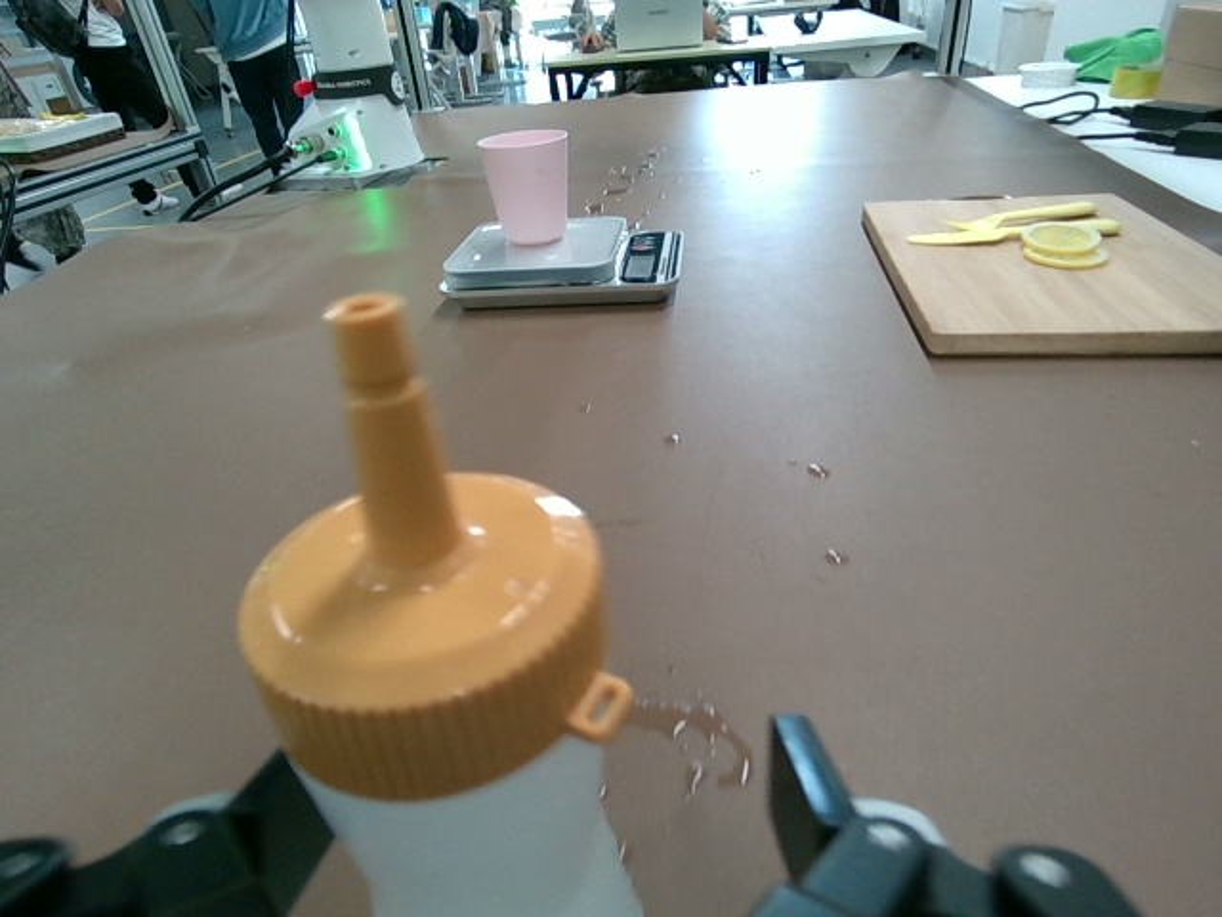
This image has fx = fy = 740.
Question: Measured horizontally, which side edge of the photo is a shorter distance from the orange cap at <422, 635>: right or left?
Answer: left

Question: If this photo were mirrored left to right, would the narrow nozzle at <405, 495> end up on the right half?
Answer: yes

Question: Should someone behind the camera, looking the same way, grab the narrow nozzle with their left or right hand to avoid reaching across their body?
Answer: left

Question: Using the usual image convention with the origin at the top-left corner, which has a smaller row index: the orange cap at <422, 635> or the narrow nozzle?
Answer: the narrow nozzle

